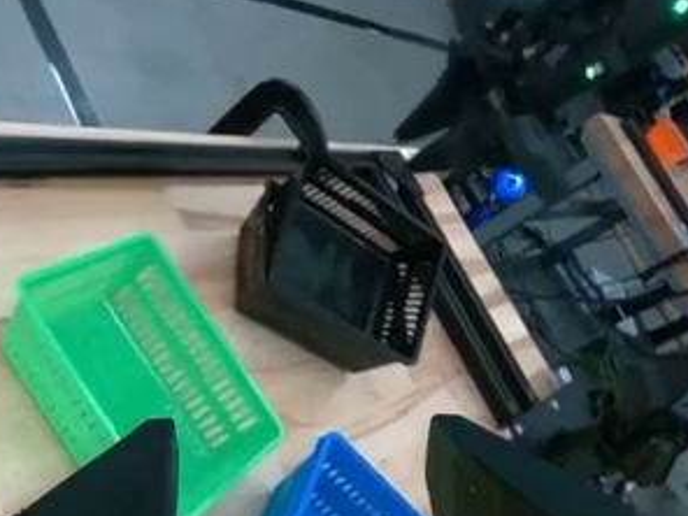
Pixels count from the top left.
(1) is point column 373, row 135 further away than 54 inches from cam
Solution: Yes.
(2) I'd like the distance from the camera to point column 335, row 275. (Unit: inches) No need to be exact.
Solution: 27
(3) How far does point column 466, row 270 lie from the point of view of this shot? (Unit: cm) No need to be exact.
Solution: 91
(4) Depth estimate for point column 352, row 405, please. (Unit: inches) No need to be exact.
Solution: 24
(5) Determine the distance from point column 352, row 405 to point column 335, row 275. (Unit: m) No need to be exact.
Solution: 0.12
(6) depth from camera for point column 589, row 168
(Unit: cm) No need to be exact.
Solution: 216
